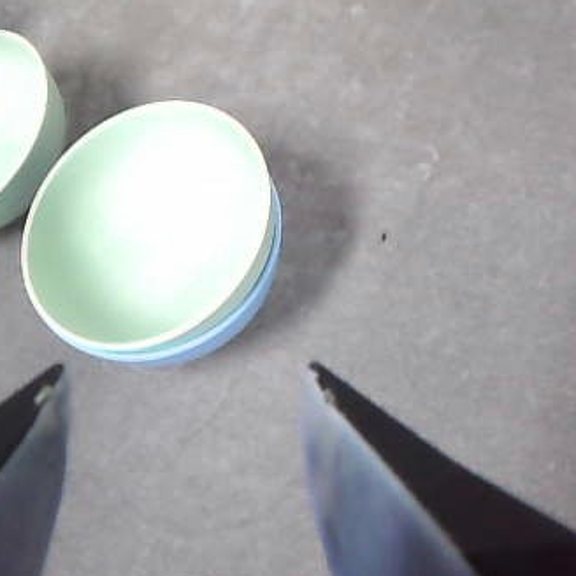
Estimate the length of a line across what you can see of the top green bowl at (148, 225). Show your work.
Physical size ≈ 13.0 cm
Edge pixels: (26, 287), (265, 168)
Apparent size = √((265 - 26)² + (287 - 168)²) = 267 px
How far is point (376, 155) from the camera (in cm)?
45.0
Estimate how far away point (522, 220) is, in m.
0.407
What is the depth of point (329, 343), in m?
0.405
